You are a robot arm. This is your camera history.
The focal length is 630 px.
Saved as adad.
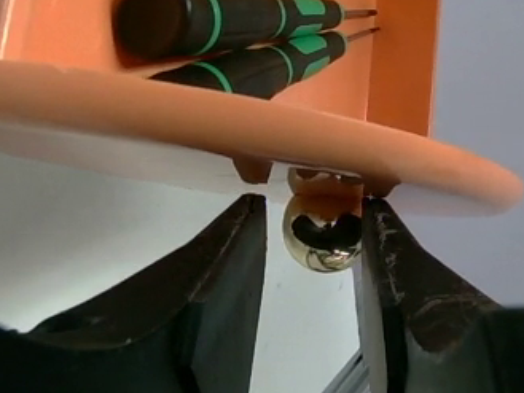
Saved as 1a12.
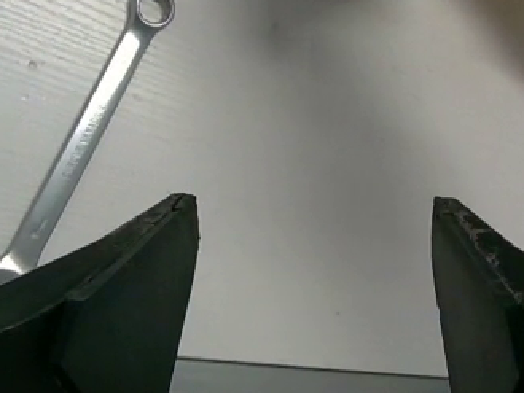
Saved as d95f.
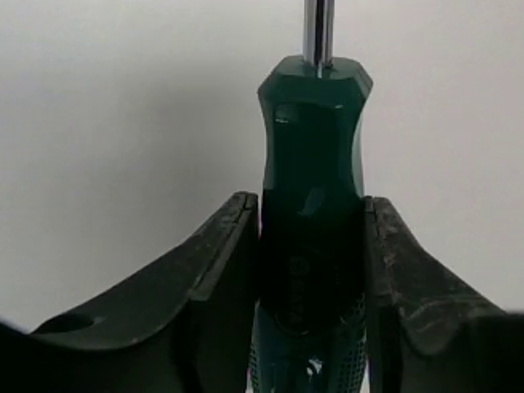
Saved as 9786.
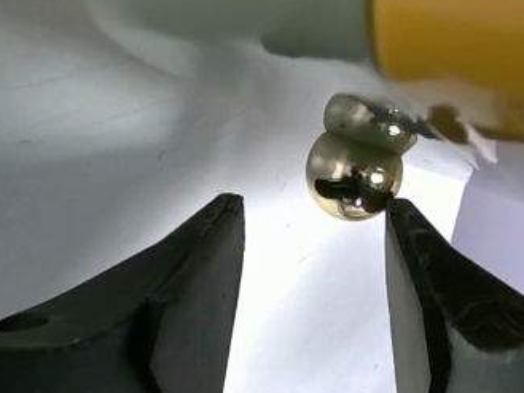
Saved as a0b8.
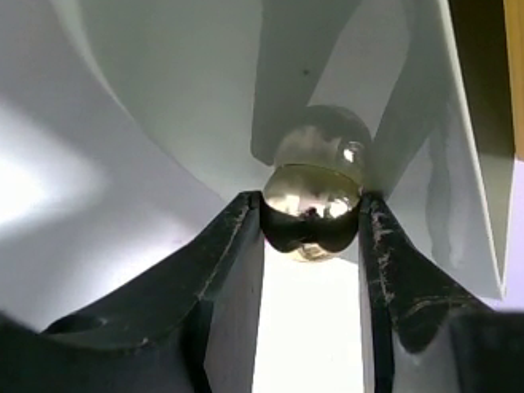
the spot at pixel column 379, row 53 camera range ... 10.6 cm
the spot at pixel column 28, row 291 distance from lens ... 15.9 cm
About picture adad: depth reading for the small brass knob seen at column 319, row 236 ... 12.7 cm
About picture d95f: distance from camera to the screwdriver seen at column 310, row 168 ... 12.4 cm
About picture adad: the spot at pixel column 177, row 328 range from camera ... 7.7 cm
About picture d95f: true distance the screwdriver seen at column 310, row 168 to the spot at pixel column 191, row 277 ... 3.8 cm
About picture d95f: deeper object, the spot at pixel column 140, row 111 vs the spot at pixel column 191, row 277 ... the spot at pixel column 140, row 111
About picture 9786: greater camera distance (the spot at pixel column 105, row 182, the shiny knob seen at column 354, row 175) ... the spot at pixel column 105, row 182
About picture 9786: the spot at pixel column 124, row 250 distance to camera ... 18.2 cm
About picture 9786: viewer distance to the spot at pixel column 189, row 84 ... 17.9 cm
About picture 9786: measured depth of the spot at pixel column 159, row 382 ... 8.7 cm
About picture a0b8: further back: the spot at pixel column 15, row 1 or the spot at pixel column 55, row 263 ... the spot at pixel column 55, row 263
